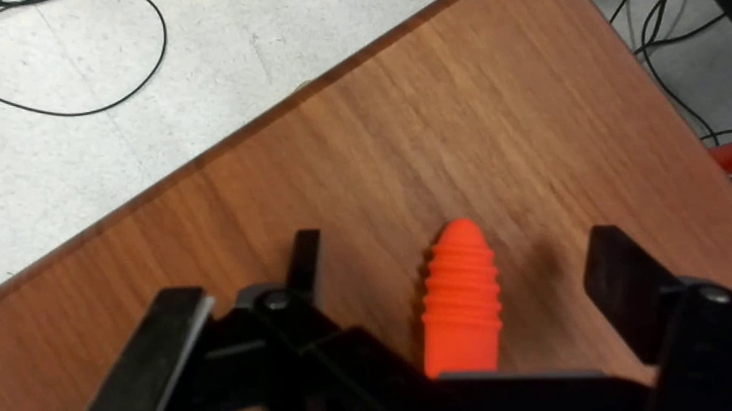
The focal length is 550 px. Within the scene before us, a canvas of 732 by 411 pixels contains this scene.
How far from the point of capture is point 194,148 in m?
0.969

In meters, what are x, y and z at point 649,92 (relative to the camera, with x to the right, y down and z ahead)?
(0.099, -0.040, 0.191)

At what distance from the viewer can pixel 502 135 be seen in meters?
0.184

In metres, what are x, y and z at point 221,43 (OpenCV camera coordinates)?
(-0.263, -0.295, 0.985)

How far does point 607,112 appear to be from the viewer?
0.189 metres

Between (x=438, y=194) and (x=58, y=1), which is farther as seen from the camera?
(x=58, y=1)

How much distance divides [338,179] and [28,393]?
0.364 feet

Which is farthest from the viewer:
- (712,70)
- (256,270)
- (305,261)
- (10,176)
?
(712,70)

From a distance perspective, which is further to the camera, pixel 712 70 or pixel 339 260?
pixel 712 70

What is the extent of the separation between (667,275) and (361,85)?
0.106 metres

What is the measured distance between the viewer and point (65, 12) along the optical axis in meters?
0.965

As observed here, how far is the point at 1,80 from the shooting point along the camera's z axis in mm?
947

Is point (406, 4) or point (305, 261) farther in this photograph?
point (406, 4)

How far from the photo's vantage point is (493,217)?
18.0 centimetres

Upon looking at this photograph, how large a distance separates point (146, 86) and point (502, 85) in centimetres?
91.3

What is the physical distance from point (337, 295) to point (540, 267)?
0.220ft

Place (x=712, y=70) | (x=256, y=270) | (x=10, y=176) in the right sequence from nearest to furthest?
(x=256, y=270) < (x=10, y=176) < (x=712, y=70)

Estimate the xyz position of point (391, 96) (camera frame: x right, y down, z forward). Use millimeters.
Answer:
(9, -37, 182)

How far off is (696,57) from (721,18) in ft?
0.336

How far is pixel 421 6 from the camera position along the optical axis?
1.024 m

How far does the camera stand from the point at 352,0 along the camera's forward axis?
3.319 feet

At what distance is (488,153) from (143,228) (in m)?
0.114

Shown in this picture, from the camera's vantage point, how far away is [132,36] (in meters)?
0.972
